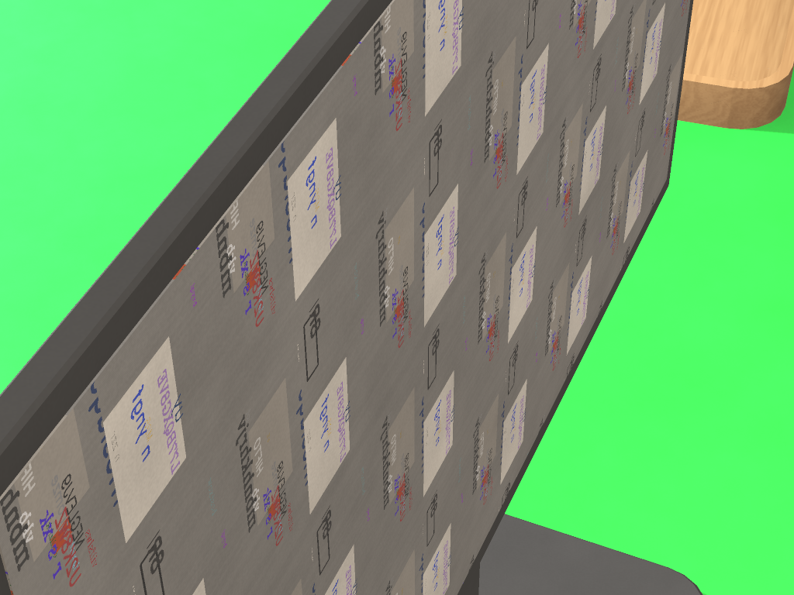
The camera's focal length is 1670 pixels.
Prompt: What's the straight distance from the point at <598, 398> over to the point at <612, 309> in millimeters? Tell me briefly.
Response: Looks like 69 mm.

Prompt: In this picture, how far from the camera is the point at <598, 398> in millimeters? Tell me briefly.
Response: Estimated at 877 mm.

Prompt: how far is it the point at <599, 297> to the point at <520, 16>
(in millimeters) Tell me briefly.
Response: That's roughly 258 mm.

